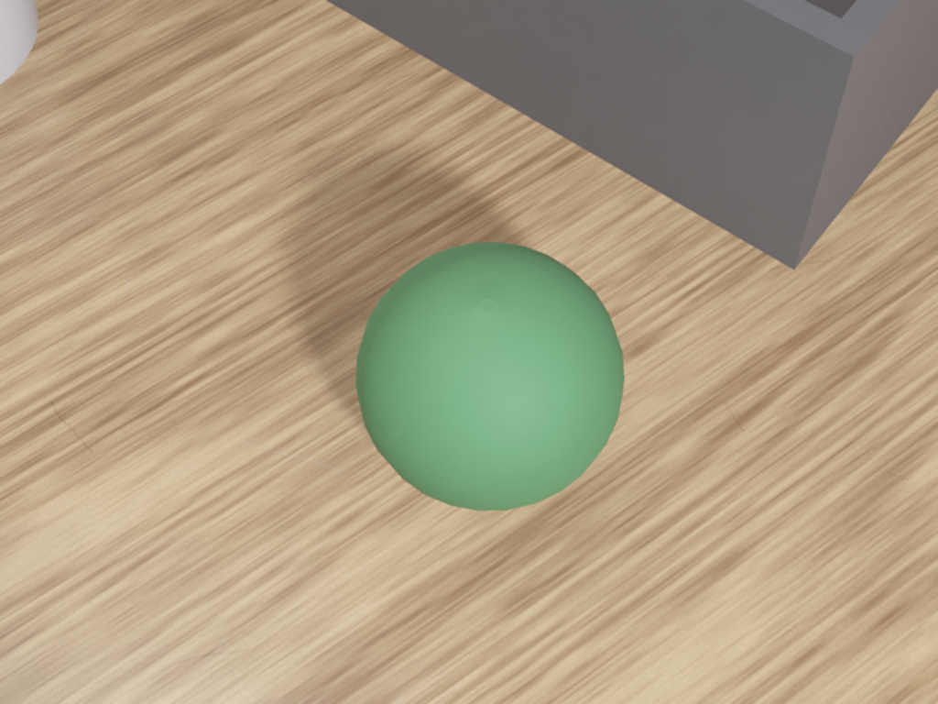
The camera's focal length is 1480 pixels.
The distance between the camera and the point at (226, 684) comes out to 0.312 meters.
Looking through the camera, the ball @ (490, 376) is about 0.286 meters away.
Relative to the camera, the point at (814, 206) sits at a depth of 0.340 meters.
Between the point at (814, 206) and the ball @ (490, 376), the distance is 0.100 meters.
The depth of the point at (609, 57) is 0.345 meters.
Of the point at (368, 179) and the point at (523, 381), the camera is closer to the point at (523, 381).
A straight line from the point at (523, 381) to the point at (882, 700) would be 0.101 meters long.
Measured from the camera, the point at (882, 700) is 0.305 meters away.
